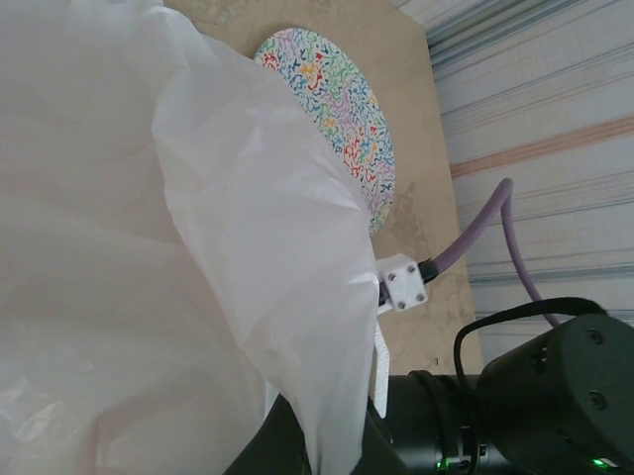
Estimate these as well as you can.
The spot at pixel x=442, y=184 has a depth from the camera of 680 mm.
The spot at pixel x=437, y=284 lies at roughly 611 mm from the camera.
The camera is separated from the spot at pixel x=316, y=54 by 459 mm.
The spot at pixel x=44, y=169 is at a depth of 232 mm.
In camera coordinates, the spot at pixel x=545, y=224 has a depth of 675 mm.
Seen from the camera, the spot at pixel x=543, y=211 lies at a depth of 676 mm.
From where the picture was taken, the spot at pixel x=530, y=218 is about 690 mm away.
